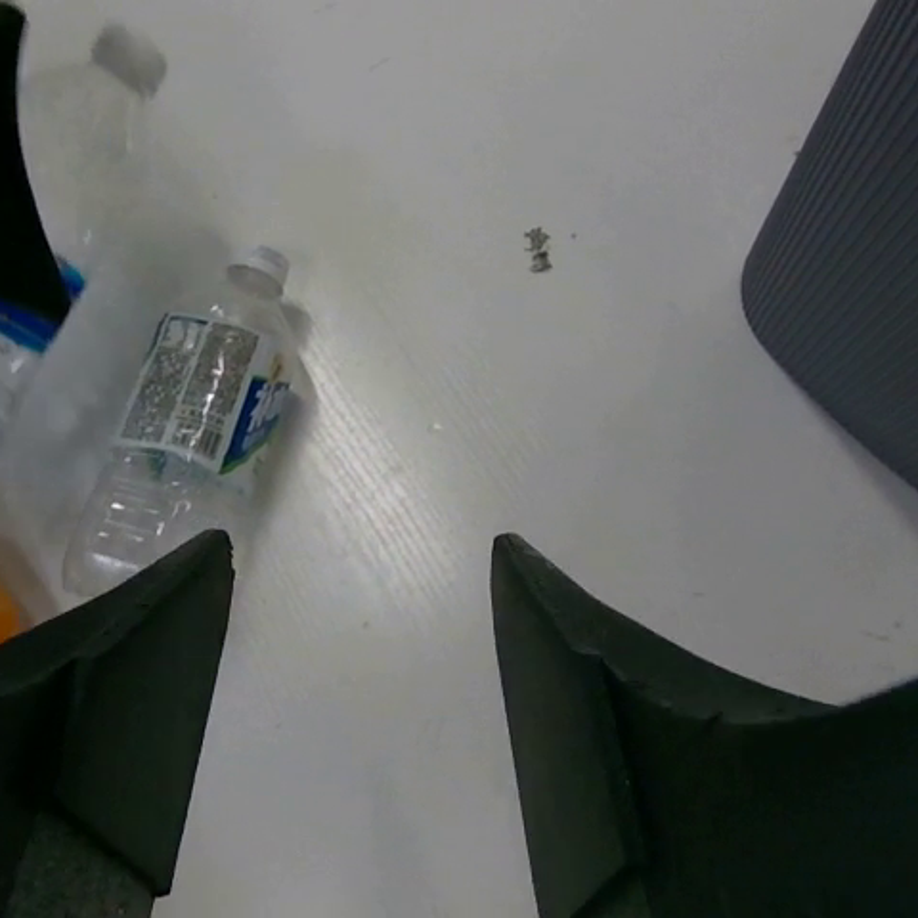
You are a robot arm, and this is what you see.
Q1. Is the white-capped bottle @ (190, 412) leftward or rightward of the gripper?
A1. I'm going with left.

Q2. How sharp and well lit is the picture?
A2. The picture is somewhat soft and grainy, with dim, uneven light and some glare on the surface.

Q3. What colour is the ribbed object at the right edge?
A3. dark grey

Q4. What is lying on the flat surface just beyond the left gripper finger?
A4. a clear plastic bottle

